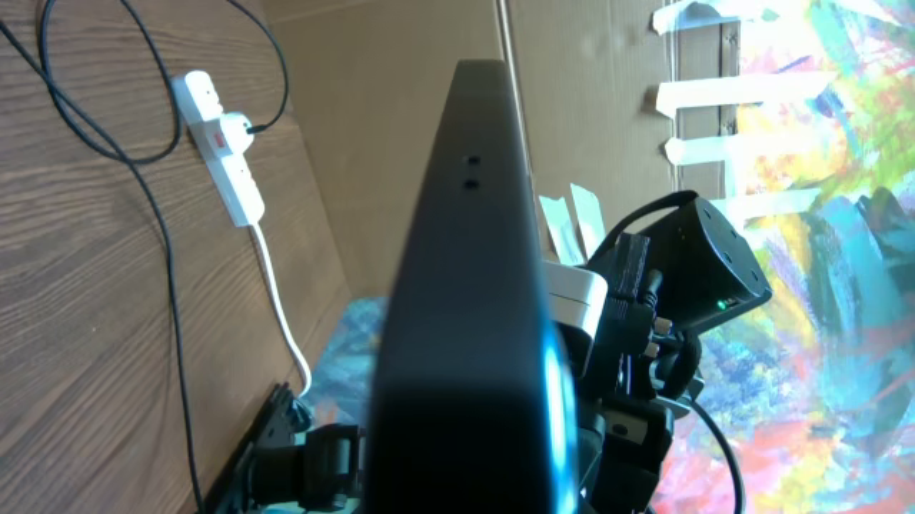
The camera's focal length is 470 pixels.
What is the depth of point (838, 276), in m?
1.047
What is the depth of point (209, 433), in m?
0.529
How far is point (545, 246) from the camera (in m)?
1.023
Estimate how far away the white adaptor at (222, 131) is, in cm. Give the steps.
Actual span ≈ 20.2 cm
Endpoints: (194, 72), (262, 215)
Apparent span = √((262 - 194)² + (215 - 72)²) = 158 px
Depth = focal length · actual span / apparent span = 470 · 20.2 / 158 = 60.1 cm
